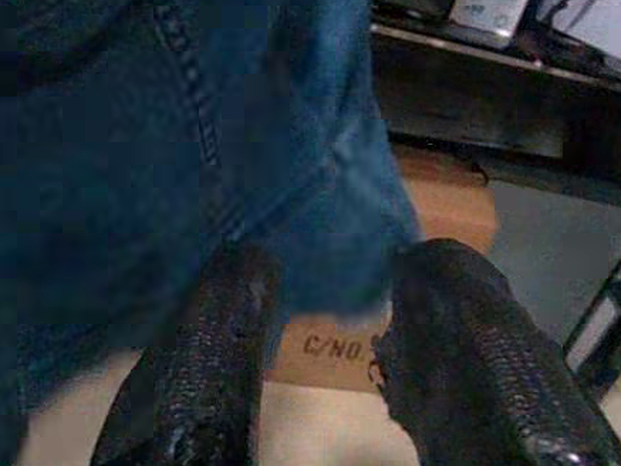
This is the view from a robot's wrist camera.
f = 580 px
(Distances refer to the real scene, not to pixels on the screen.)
<question>Give me the direct distance from pixel (182, 321) to pixel (532, 13).</question>
<answer>100.7 cm</answer>
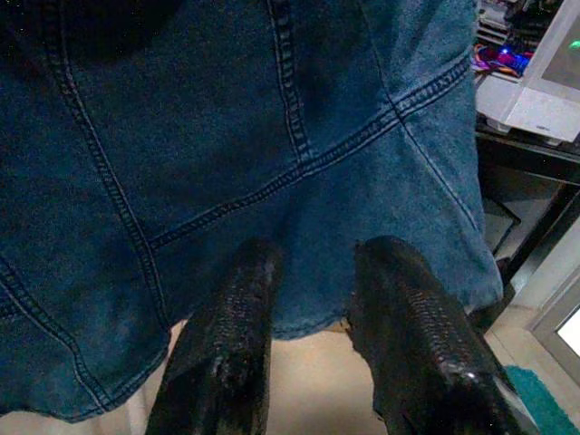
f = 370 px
<question>Give me the direct distance from pixel (256, 78) to the denim hem @ (299, 182).</question>
<answer>5.7 cm</answer>
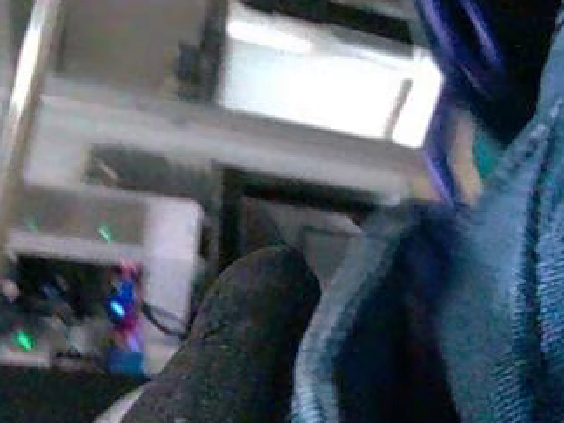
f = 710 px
<question>Give me the direct distance from pixel (154, 415) to pixel (509, 355).</question>
<answer>3.4 cm</answer>
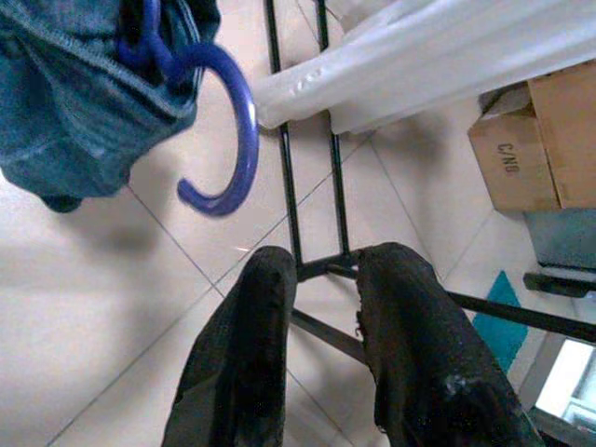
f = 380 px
<question>Give me the direct distance from pixel (129, 296) to pixel (419, 50).</question>
<answer>61.3 cm</answer>
